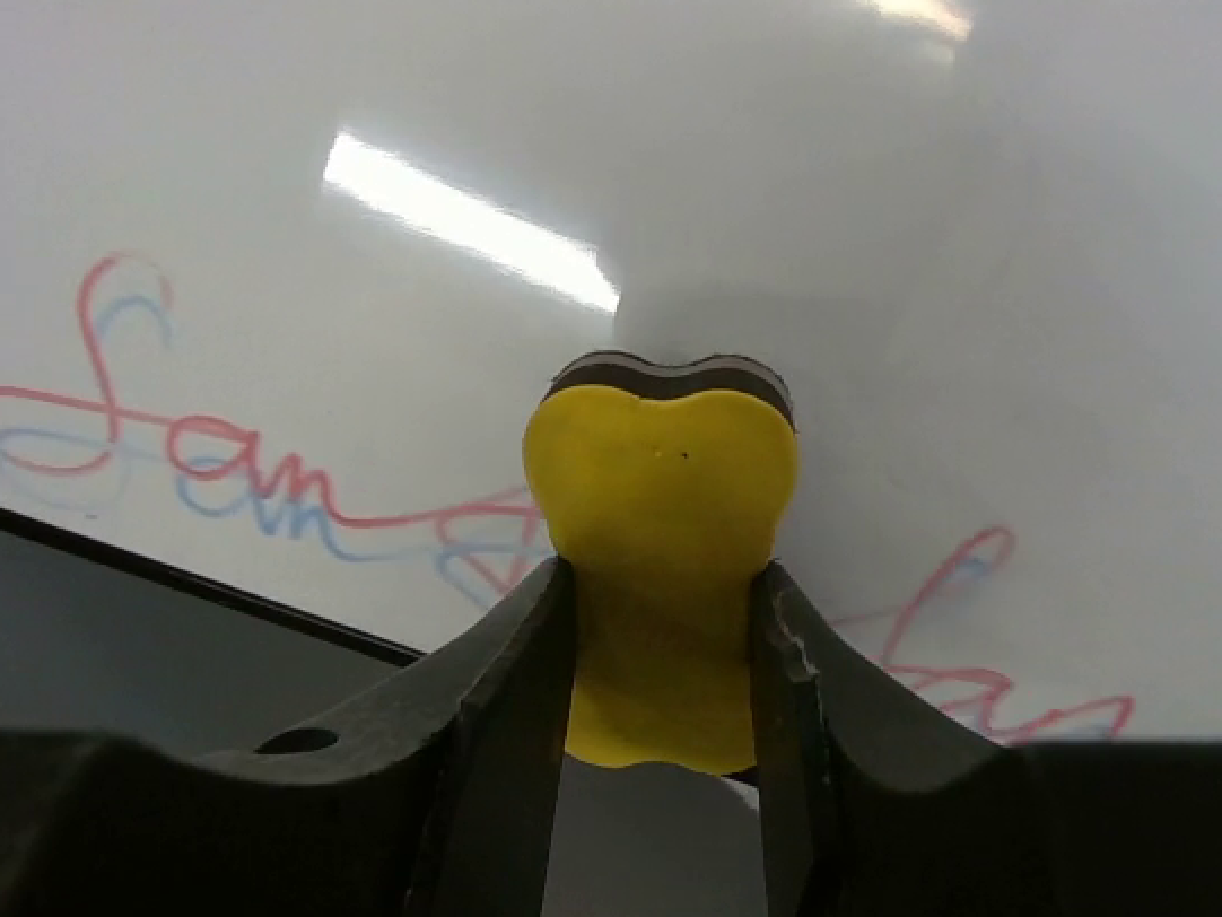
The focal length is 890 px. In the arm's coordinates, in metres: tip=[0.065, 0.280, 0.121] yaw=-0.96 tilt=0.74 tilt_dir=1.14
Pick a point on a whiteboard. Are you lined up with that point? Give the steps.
Whiteboard: at (1065, 269)
Spot straight below the gripper: (665, 586)
Offset right in the picture ≈ 0.053 m
Offset up in the picture ≈ 0.052 m
Picture right, in the arm's axes = (cos(yaw), sin(yaw)) = (cos(-0.96), sin(-0.96)) = (0.574, -0.819)
Picture up, in the arm's axes = (-sin(yaw), cos(yaw)) = (0.819, 0.574)
Move = offset right · picture right + offset up · picture up = 0.053 · (0.574, -0.819) + 0.052 · (0.819, 0.574) = (0.073, -0.014) m
Goal = tip + move = (0.065, 0.280) + (0.073, -0.014) = (0.138, 0.266) m
Distance to move = √(0.073² + (-0.014)²) = 0.074 m
Lined up (within 0.02 m)? 0.074 ≥ 0.02, so no
